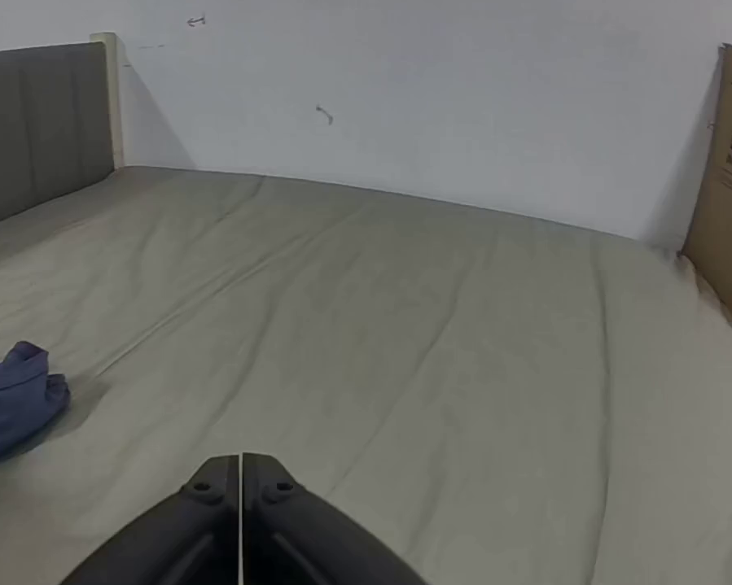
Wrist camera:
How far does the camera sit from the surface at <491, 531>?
Approximately 13.0 inches.
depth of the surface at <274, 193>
Approximately 38.5 inches.
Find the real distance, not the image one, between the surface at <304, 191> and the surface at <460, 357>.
Approximately 24.1 inches.
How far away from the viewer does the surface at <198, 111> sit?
Approximately 42.0 inches.
